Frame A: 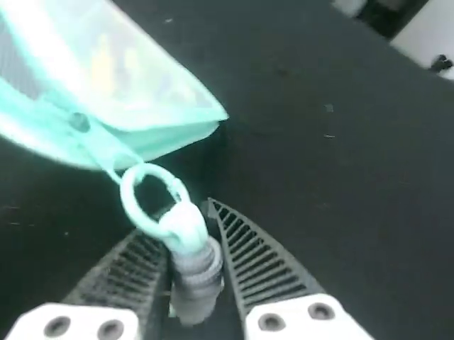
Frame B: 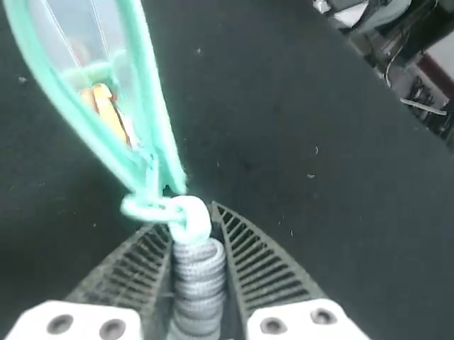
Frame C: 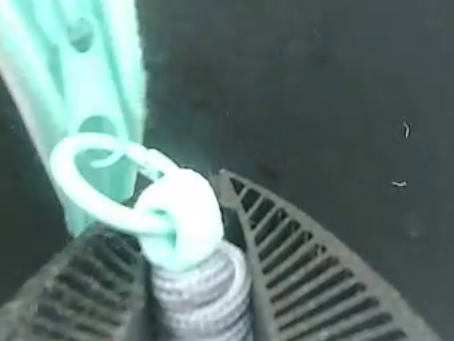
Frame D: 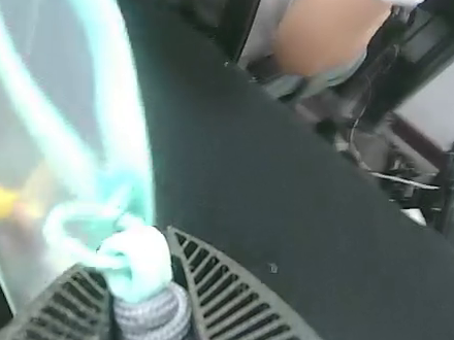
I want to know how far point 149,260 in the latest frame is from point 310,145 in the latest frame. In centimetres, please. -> 41.1 centimetres
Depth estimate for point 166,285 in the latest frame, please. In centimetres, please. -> 10.8 centimetres
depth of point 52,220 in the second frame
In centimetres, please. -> 27.8 centimetres
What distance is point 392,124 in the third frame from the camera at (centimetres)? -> 36.3 centimetres
